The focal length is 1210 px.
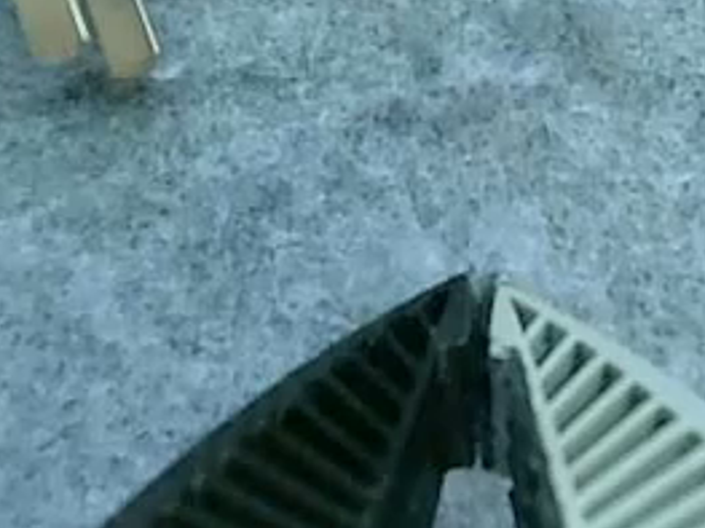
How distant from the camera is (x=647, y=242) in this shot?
0.129 m

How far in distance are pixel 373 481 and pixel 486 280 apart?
3.6 centimetres

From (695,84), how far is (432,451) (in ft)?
0.162

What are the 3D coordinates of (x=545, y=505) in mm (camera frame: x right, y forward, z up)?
(15, 94, -19)

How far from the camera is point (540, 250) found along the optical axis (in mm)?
131

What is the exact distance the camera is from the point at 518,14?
0.131 meters

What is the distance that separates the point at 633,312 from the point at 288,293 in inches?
1.49

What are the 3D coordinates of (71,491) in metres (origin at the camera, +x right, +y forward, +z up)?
(-0.030, 0.140, -0.024)

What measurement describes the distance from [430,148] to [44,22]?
1.64 inches

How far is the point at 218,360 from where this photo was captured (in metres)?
0.137

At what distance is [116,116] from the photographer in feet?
0.454

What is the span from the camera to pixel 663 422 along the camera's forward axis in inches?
3.93

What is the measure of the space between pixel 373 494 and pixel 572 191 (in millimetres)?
46

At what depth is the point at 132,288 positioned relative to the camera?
0.138 metres

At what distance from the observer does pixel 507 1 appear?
0.131m

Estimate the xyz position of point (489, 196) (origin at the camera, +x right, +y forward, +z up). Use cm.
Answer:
(1.5, 13.2, 0.7)

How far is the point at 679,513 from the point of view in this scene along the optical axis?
8.9 centimetres
